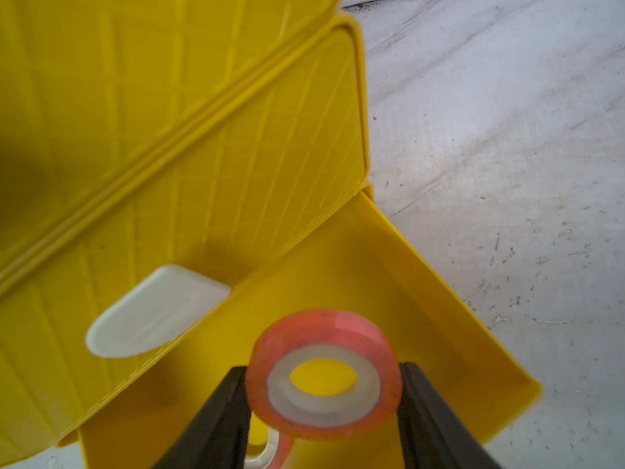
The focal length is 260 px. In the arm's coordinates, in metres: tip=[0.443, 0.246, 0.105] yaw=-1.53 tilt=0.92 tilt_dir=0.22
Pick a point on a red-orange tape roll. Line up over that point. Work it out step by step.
Red-orange tape roll: at (334, 334)
Spot straight below the gripper: (352, 371)
Offset right in the picture ≈ 0.010 m (as if seen from straight overhead; perspective puts the point's pixel left of the landing spot)
Offset up in the picture ≈ 0.012 m
Picture right, in the arm's axes = (cos(yaw), sin(yaw)) = (cos(-1.53), sin(-1.53)) = (0.041, -0.999)
Picture up, in the arm's axes = (-sin(yaw), cos(yaw)) = (0.999, 0.041)
Move = offset right · picture right + offset up · picture up = 0.010 · (0.041, -0.999) + 0.012 · (0.999, 0.041) = (0.012, -0.009) m
Goal = tip + move = (0.443, 0.246) + (0.012, -0.009) = (0.455, 0.237) m
Length of the move = √(0.012² + (-0.009)²) = 0.015 m
Lined up before moving (within 0.02 m)? 0.015 < 0.02, so yes
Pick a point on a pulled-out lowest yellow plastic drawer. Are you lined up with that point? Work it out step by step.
Pulled-out lowest yellow plastic drawer: at (353, 267)
Spot straight below the gripper: (352, 371)
Offset right in the picture ≈ 0.004 m
Offset up in the picture ≈ 0.063 m
Picture right, in the arm's axes = (cos(yaw), sin(yaw)) = (cos(-1.53), sin(-1.53)) = (0.041, -0.999)
Picture up, in the arm's axes = (-sin(yaw), cos(yaw)) = (0.999, 0.041)
Move = offset right · picture right + offset up · picture up = 0.004 · (0.041, -0.999) + 0.063 · (0.999, 0.041) = (0.063, -0.001) m
Goal = tip + move = (0.443, 0.246) + (0.063, -0.001) = (0.506, 0.245) m
Length of the move = √(0.063² + (-0.001)²) = 0.063 m
Lined up (within 0.02 m)? 0.063 ≥ 0.02, so no
